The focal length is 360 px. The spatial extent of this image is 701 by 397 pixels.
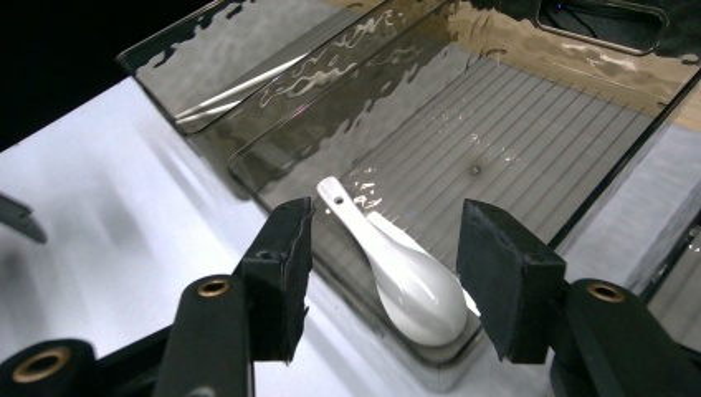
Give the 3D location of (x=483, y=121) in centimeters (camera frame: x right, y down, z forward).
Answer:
(10.3, -6.0, 27.5)

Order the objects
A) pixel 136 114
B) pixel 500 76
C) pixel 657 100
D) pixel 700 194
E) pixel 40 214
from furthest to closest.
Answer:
1. pixel 136 114
2. pixel 40 214
3. pixel 500 76
4. pixel 657 100
5. pixel 700 194

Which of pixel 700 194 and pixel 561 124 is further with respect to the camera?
pixel 561 124

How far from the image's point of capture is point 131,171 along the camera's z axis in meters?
0.333

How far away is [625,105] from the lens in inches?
9.84

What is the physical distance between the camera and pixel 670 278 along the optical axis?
187 mm

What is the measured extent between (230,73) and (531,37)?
284mm

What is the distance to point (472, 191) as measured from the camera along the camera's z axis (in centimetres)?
24.1

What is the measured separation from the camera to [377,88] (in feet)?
0.959

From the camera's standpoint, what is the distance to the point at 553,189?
0.227 m

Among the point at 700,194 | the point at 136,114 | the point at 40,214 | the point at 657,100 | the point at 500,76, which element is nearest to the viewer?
the point at 700,194

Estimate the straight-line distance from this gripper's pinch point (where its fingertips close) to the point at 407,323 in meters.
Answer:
0.099

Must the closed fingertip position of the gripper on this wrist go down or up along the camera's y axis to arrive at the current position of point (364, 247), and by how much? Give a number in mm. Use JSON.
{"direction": "down", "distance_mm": 22}

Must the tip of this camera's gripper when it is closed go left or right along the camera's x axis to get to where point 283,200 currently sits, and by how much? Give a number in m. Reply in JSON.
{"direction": "left", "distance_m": 0.059}

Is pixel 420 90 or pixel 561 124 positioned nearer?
pixel 561 124

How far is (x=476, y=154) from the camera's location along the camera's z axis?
0.846 feet

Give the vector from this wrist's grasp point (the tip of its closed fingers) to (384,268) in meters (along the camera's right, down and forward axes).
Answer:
(0.011, 0.032, 0.095)

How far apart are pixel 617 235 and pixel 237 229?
0.245m

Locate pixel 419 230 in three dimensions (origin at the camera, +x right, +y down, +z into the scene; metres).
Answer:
(0.045, 0.020, 0.233)

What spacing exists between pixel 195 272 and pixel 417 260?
0.515 ft

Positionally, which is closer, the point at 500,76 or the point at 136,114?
the point at 500,76

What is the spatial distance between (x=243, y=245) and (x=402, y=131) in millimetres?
150

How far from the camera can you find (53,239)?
0.307 meters

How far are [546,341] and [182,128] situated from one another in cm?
23.1

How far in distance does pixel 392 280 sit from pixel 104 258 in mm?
231

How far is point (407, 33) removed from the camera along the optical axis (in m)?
0.285

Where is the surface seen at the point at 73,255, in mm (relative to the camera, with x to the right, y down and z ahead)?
(-225, 46, 290)
